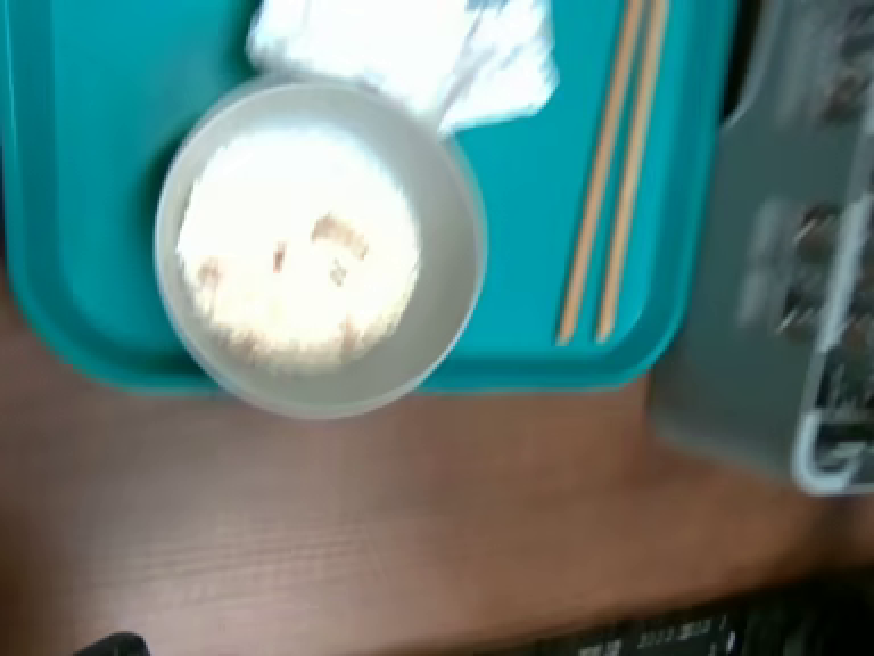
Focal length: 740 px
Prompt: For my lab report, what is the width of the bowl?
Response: That'd be about 11.9cm.

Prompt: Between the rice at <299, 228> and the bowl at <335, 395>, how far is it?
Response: roughly 6.6cm

